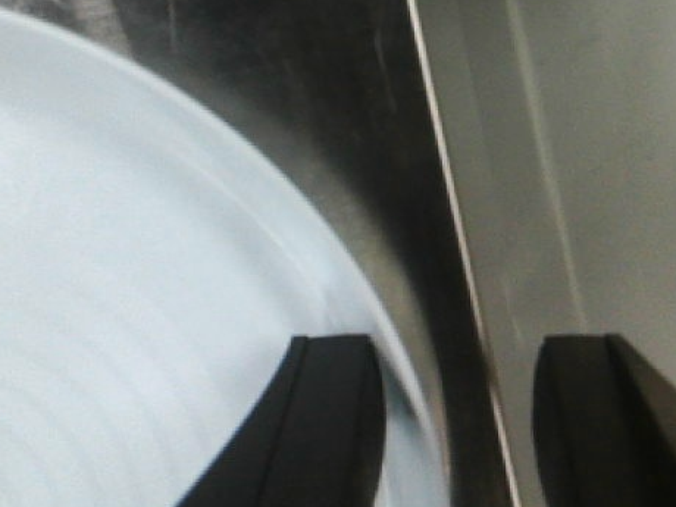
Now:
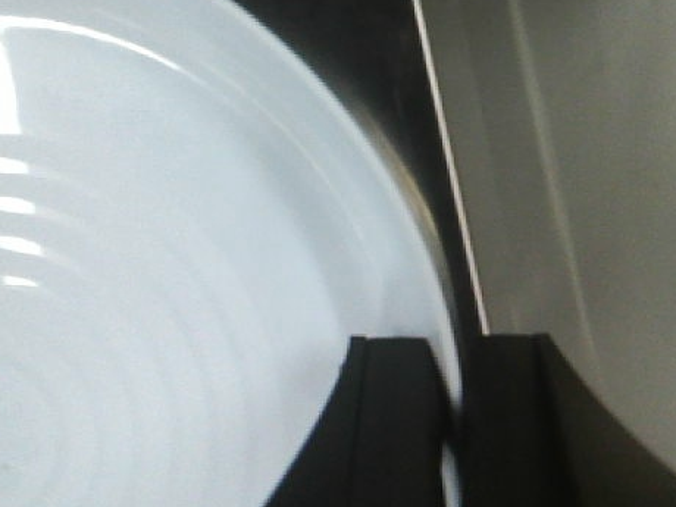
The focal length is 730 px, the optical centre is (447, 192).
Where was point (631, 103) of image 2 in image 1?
[624, 75]
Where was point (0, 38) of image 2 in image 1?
out of view
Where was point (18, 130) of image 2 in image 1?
out of view
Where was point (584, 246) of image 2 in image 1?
[576, 218]
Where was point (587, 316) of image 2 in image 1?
[579, 288]
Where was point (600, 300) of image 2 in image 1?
[592, 272]
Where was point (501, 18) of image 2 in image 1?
out of view
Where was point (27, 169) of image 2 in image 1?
out of view
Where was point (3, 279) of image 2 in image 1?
out of view
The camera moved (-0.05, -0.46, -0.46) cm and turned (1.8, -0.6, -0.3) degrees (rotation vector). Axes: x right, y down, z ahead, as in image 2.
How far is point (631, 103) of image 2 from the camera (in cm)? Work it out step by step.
Same point in image 1: (624, 75)
Lens distortion: small
Corrected for the turn = (624, 75) rotated by (-1.8, 0.6, 0.3) degrees = (632, 99)
Parallax in y = 99 − 103 = -4 px, too small to triangulate
Estimated depth ≈ 94.8 cm
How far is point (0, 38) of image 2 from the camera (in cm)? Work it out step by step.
Same point in image 1: out of view, so can't triangulate
Estimated depth ≈ 13.9 cm
